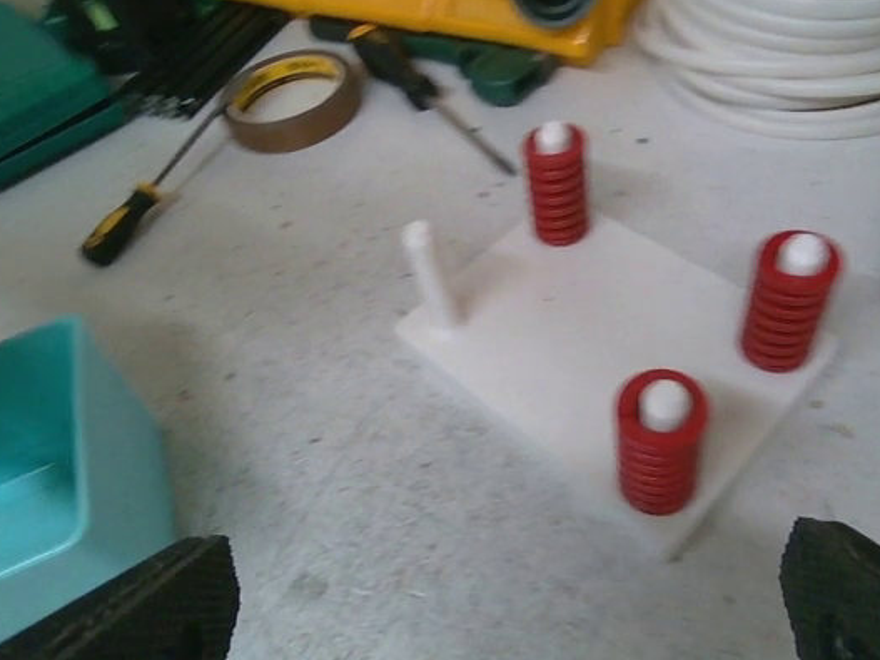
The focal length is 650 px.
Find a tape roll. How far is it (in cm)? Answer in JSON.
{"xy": [313, 126], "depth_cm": 42.6}
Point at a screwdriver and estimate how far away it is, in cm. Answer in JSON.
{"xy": [104, 246], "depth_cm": 38.1}
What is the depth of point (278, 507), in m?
0.27
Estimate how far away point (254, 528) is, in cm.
26.9
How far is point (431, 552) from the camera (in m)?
0.25
